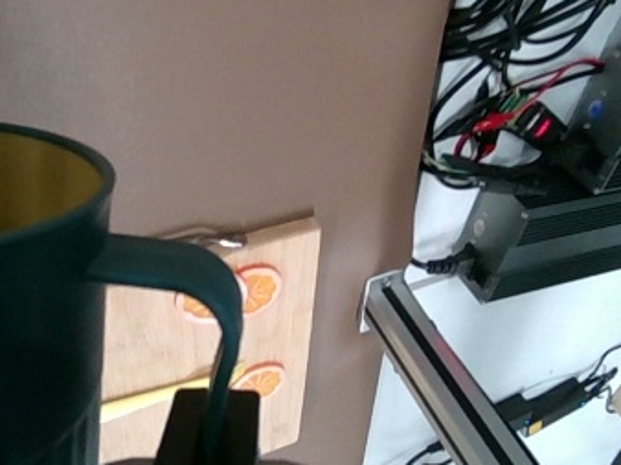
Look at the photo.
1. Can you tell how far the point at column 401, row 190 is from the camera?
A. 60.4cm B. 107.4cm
A. 60.4cm
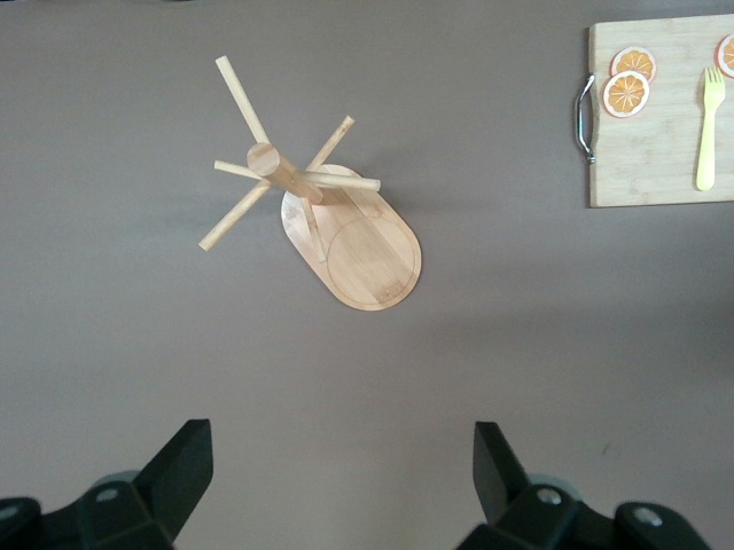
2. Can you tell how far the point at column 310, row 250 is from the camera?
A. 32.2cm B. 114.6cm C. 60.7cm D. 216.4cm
C. 60.7cm
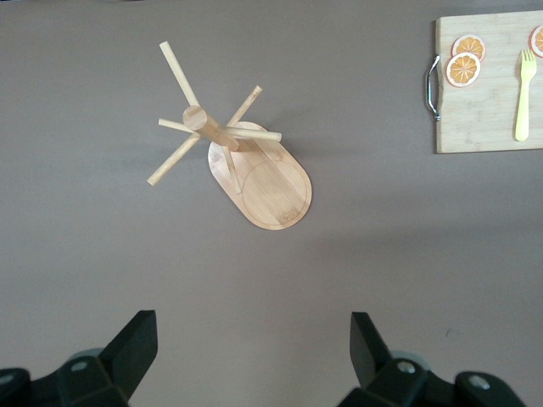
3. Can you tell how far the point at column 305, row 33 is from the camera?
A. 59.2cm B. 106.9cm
A. 59.2cm
